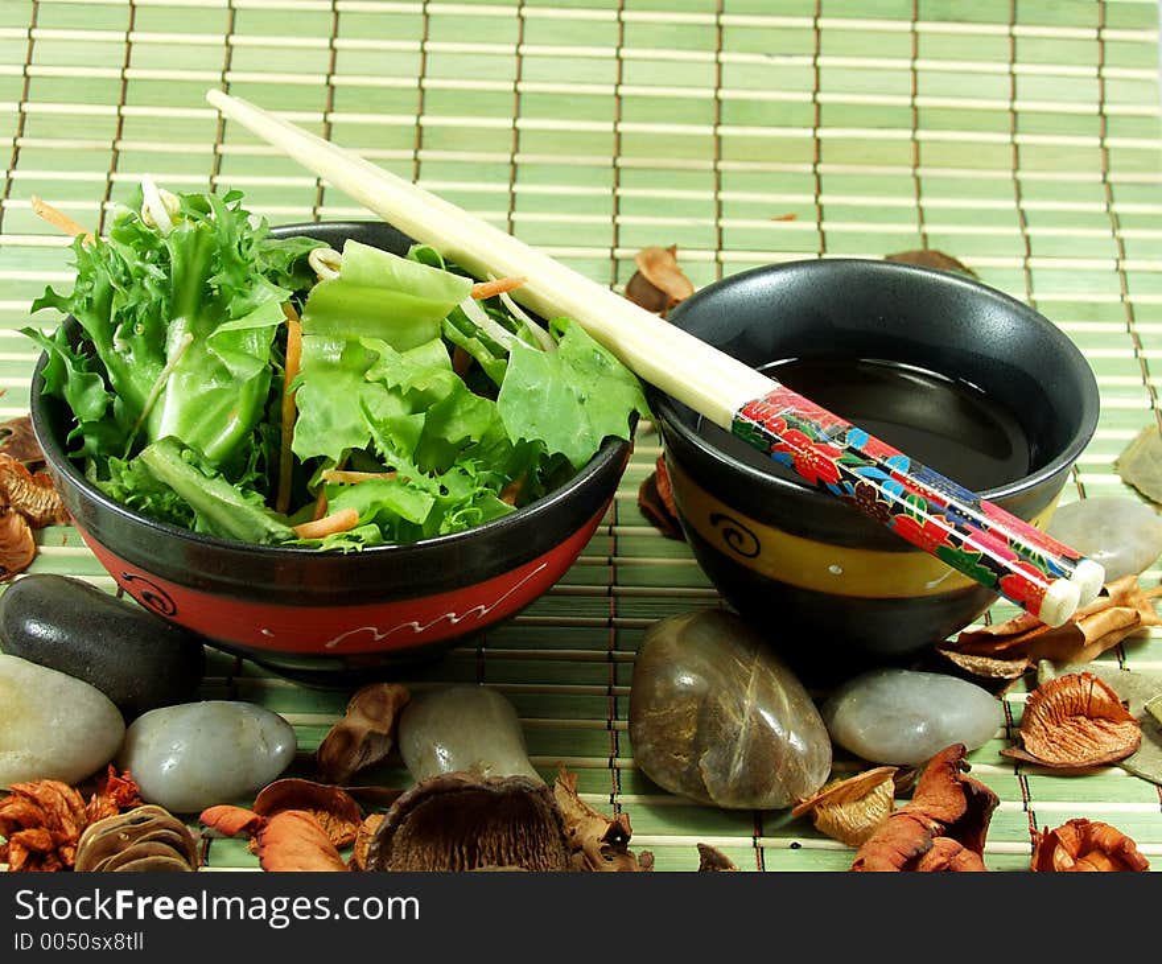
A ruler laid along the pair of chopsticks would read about 21 centimeters.
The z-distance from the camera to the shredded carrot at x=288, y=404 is 51 centimeters.
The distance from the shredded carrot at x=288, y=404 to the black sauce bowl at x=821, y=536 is 11 centimeters.
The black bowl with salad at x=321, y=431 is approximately 12 centimeters in width.
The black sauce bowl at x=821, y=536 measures 9 centimeters across.
